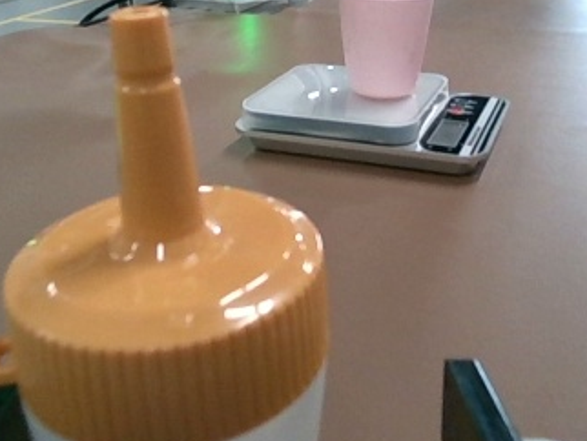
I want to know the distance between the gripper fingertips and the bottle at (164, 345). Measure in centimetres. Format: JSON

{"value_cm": 7.3}

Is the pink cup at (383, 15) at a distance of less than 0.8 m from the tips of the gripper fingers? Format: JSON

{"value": true}

